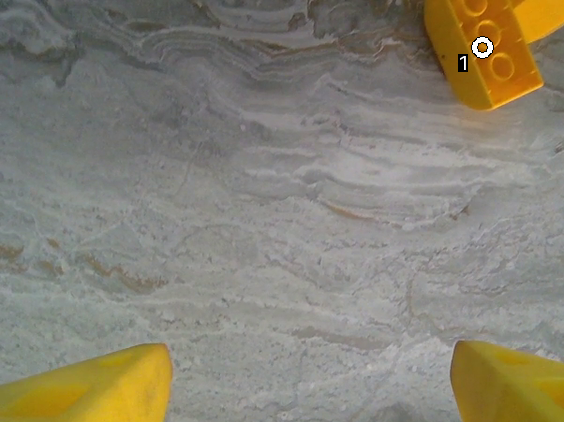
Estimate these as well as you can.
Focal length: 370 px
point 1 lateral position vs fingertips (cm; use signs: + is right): 7.9
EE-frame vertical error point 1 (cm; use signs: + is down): -7.3
